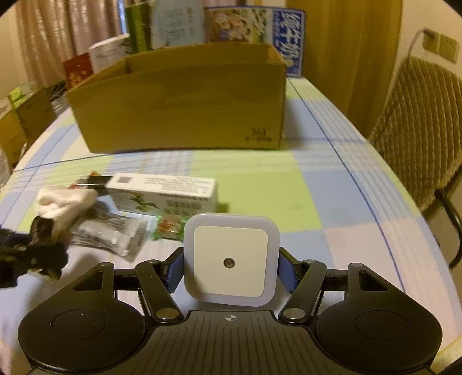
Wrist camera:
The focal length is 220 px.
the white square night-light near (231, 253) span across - 6 centimetres
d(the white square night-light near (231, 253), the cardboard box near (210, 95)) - 21 centimetres
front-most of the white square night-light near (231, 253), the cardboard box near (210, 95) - the white square night-light
